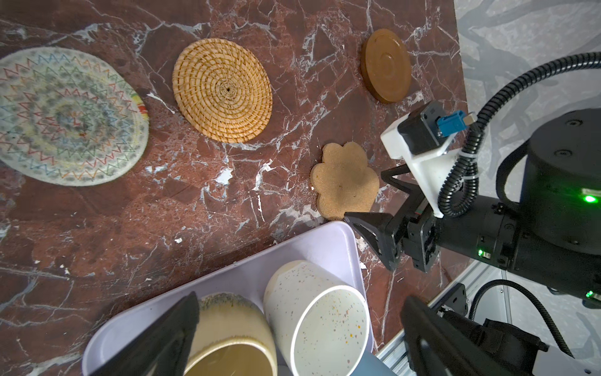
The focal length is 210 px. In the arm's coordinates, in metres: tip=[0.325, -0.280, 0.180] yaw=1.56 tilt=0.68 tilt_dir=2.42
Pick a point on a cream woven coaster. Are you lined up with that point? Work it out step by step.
Cream woven coaster: pixel (68, 117)
Where the gripper would land, going straight down: (228, 238)
Gap right in the image ≈ -0.132 m
Gap up in the image ≈ 0.110 m
Image right, in the arm's axes = (cos(yaw), sin(yaw)) = (cos(1.56), sin(1.56)) = (0.011, 1.000)
Image up, in the arm's axes = (-sin(yaw), cos(yaw)) = (-1.000, 0.011)
Move = gap right * image right + gap up * image up = -0.132 * (0.011, 1.000) + 0.110 * (-1.000, 0.011) = (-0.111, -0.131) m
Target = tip + move = (0.325, -0.280) + (-0.111, -0.131) = (0.214, -0.411) m
Length of the move = sqrt((-0.111)^2 + (-0.131)^2) = 0.172 m
Lined up (within 0.02 m)? 0.172 >= 0.02, so no
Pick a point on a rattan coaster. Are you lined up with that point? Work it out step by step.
Rattan coaster: pixel (222, 89)
Where the gripper would land, going straight down: (228, 238)
Gap right in the image ≈ -0.009 m
Gap up in the image ≈ 0.157 m
Image right, in the arm's axes = (cos(yaw), sin(yaw)) = (cos(1.56), sin(1.56)) = (0.011, 1.000)
Image up, in the arm's axes = (-sin(yaw), cos(yaw)) = (-1.000, 0.011)
Move = gap right * image right + gap up * image up = -0.009 * (0.011, 1.000) + 0.157 * (-1.000, 0.011) = (-0.157, -0.007) m
Target = tip + move = (0.325, -0.280) + (-0.157, -0.007) = (0.168, -0.287) m
Length of the move = sqrt((-0.157)^2 + (-0.007)^2) = 0.157 m
Lined up (within 0.02 m)? 0.157 >= 0.02, so no
